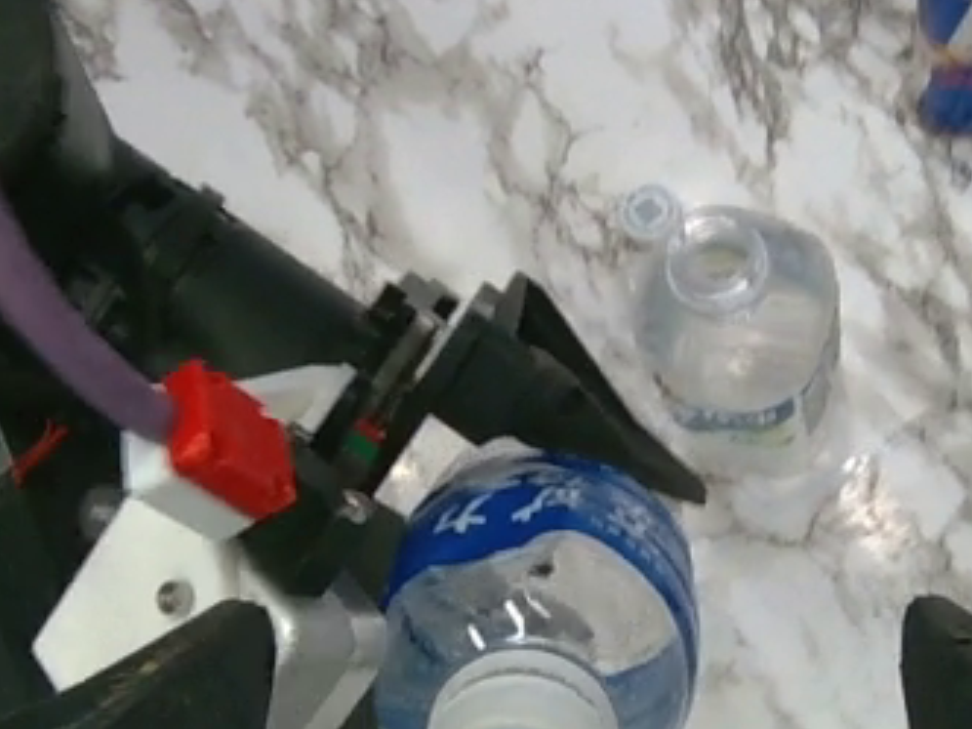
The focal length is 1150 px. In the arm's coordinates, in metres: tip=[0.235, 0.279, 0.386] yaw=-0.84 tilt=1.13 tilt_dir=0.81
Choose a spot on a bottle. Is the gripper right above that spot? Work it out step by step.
Bottle: at (537, 683)
Spot straight below the gripper: (656, 666)
Gap right in the image ≈ -0.014 m
Gap up in the image ≈ -0.005 m
Image right, in the arm's axes = (cos(yaw), sin(yaw)) = (cos(-0.84), sin(-0.84)) = (0.667, -0.745)
Image up, in the arm's axes = (-sin(yaw), cos(yaw)) = (0.745, 0.667)
Move = gap right · image right + gap up · image up = -0.014 · (0.667, -0.745) + (-0.005) · (0.745, 0.667) = (-0.013, 0.007) m
Goal = tip + move = (0.235, 0.279) + (-0.013, 0.007) = (0.222, 0.286) m
Length of the move = √((-0.013)² + 0.007²) = 0.015 m
Lined up (within 0.02 m)? 0.015 < 0.02, so yes
